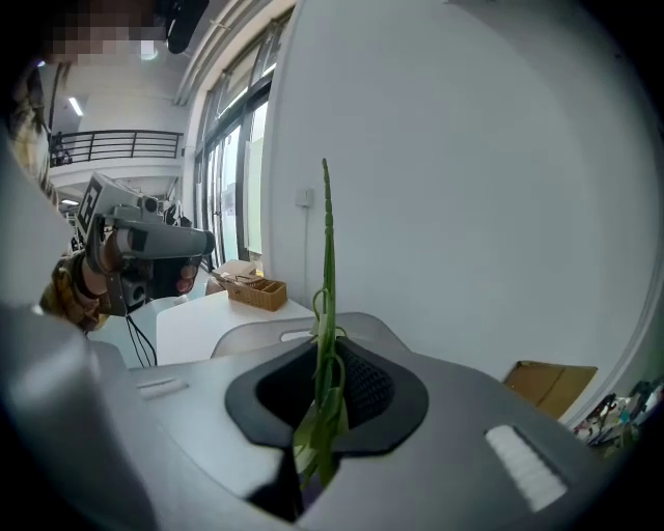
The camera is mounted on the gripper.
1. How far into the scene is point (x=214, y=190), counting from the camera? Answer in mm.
2035
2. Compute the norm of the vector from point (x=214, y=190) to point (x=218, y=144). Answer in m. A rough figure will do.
0.78
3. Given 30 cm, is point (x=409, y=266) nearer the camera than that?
No
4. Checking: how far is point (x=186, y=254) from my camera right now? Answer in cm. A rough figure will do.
11
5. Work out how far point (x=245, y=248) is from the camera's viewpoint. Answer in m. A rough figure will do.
1.79
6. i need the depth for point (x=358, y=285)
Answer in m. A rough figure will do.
0.66
